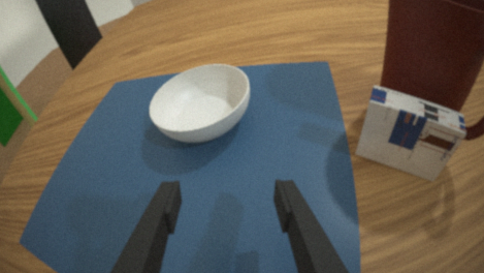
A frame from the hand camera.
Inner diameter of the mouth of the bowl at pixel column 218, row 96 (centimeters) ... 9
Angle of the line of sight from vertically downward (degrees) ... 43
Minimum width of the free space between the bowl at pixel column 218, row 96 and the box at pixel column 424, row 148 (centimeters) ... 9
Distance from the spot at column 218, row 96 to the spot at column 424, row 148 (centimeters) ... 19
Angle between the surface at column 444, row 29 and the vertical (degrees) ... 1
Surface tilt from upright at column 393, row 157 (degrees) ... 0
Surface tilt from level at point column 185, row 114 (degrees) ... 1
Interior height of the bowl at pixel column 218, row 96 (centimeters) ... 3
